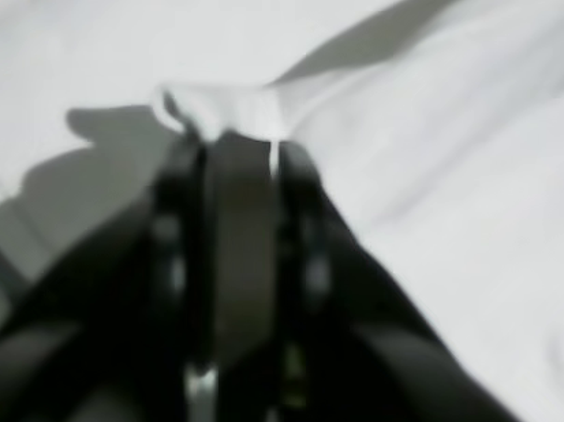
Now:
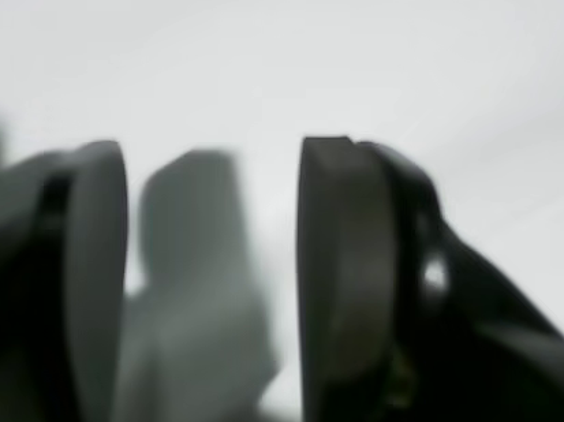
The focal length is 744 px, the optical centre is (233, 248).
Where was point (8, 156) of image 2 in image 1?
hidden
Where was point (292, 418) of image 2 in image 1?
hidden
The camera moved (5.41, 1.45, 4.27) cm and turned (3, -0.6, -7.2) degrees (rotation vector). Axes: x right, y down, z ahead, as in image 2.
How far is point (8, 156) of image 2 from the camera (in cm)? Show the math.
In image 1: hidden, so can't triangulate
Depth by eye: about 16.0 cm
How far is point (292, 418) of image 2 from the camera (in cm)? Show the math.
In image 1: hidden, so can't triangulate
Depth by eye: about 16.3 cm
